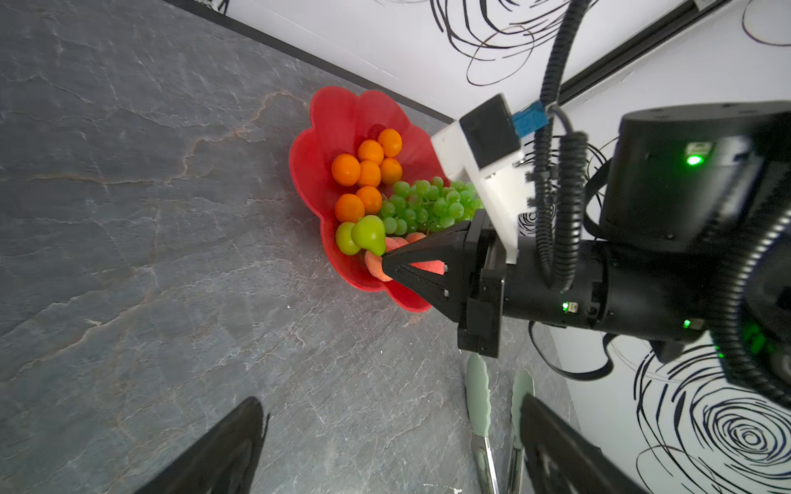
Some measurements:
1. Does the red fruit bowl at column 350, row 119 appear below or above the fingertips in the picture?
Above.
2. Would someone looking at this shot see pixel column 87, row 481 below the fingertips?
Yes.
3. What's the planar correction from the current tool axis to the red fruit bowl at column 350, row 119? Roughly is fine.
Left 5 centimetres, up 7 centimetres.
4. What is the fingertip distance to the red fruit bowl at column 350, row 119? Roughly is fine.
Approximately 31 centimetres.
